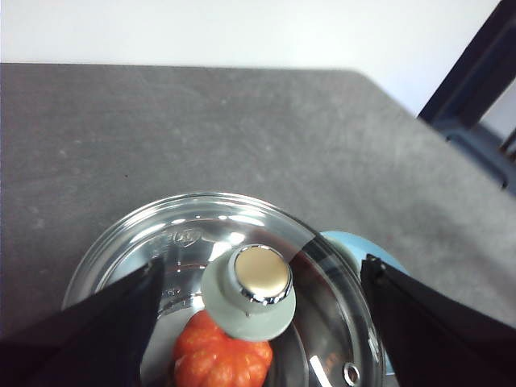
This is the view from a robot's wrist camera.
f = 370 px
**In a top-to-bottom list of what's in the photo, would the lid be placed after the pumpkin?**
no

**If the gripper ignored the item closer to the image's top edge, which of the pumpkin or the lid would it pick?**
the pumpkin

